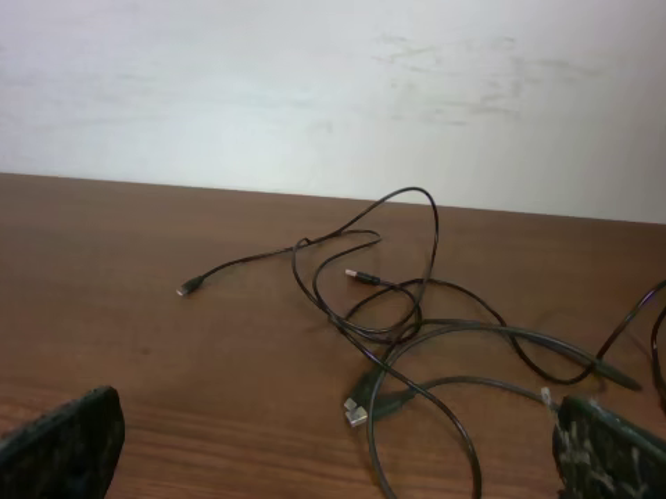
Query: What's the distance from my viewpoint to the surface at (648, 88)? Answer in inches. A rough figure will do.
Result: About 21 inches.
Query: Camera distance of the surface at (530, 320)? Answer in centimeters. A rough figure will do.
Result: Estimated at 40 centimeters.
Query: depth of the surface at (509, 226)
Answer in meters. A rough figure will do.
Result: The camera is 0.57 meters from the surface at (509, 226).
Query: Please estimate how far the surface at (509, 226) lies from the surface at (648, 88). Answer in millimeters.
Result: Roughly 227 millimeters in a straight line.
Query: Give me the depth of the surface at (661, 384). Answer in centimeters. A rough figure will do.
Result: The depth is 33 centimeters.
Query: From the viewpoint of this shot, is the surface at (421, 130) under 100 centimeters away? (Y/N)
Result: Y.
